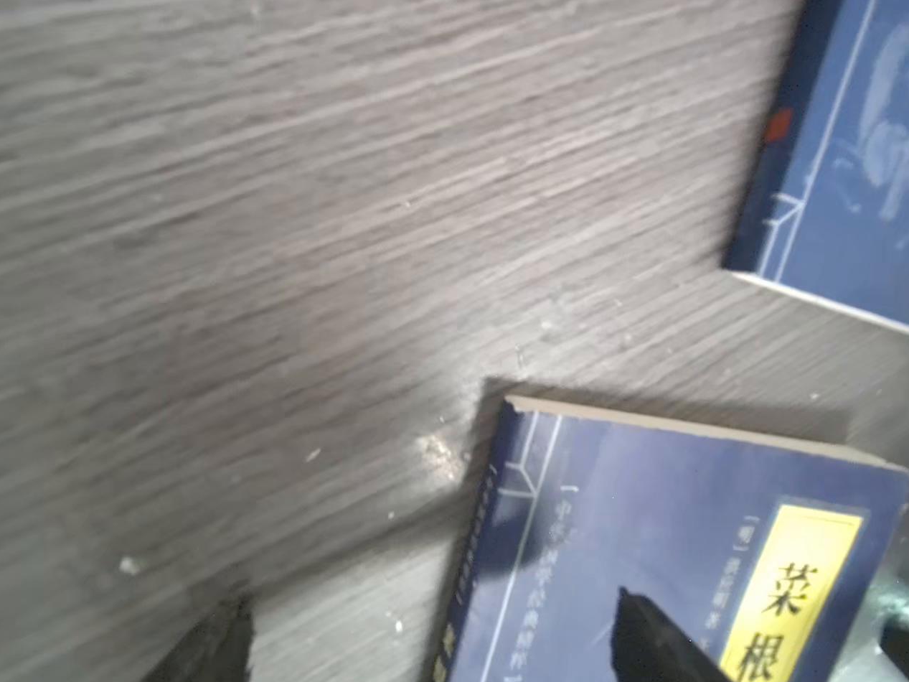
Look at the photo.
[request] Exercise: find the lateral displacement from the fingertips to the book at (743, 525).
[reply] Right: 81 mm.
[request] Would a 10 mm advance of the TCP along its approach vector fall short of the book at (743, 525)? True or false?
[reply] True.
